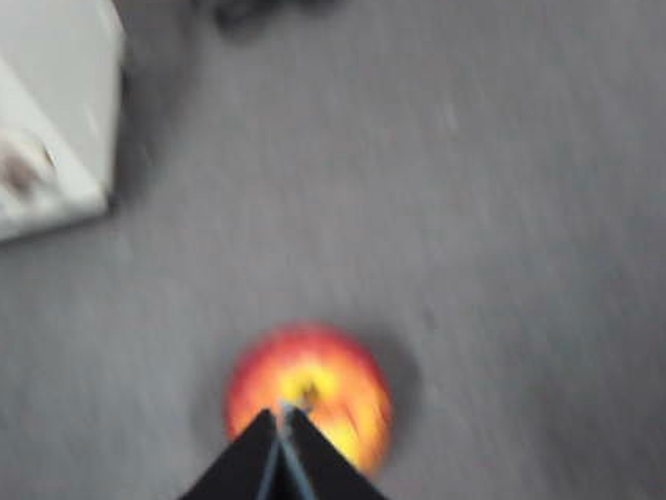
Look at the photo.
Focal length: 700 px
Q: What is the distance between the camera and point (343, 251) (cm)? No need to be exact. Answer in JSON.
A: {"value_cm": 41}
Q: Which one is more in the foreground, point (337, 148) or point (285, 345)? Answer in JSON.
A: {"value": "point (285, 345)"}
Q: Looking at this photo, what's the depth of point (637, 58) (cm)? No need to be exact. Answer in JSON.
A: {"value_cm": 45}
Q: Looking at this photo, what's the depth of point (80, 278) (cm)? No need to be exact. Answer in JSON.
A: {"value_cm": 45}
Q: Can you estimate how far point (524, 298) is from point (179, 340) (cm)? No need to be exact. Answer in JSON.
A: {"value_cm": 19}
Q: Quick one: depth of point (524, 298) (cm)? No need to be exact. Answer in JSON.
A: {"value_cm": 37}
Q: What depth would a depth sensor at the camera report for point (179, 340) (cm)? No need to be exact. Answer in JSON.
A: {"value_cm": 40}
Q: Estimate the real-world distance between point (637, 58) and point (343, 251). Use cm. No need to be exact. Answer in JSON.
A: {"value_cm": 21}
